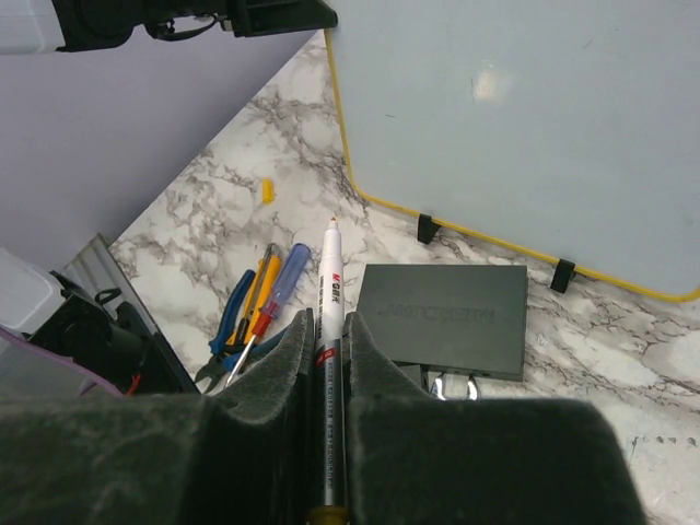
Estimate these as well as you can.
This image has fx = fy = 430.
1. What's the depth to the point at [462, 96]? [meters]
0.344 meters.
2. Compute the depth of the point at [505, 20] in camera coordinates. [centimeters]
28.6 centimeters.
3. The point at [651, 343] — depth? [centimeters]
33.6 centimeters.
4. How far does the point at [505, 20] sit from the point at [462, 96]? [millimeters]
67 millimeters.
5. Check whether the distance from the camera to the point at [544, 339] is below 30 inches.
Yes.
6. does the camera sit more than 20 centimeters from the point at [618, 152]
Yes.
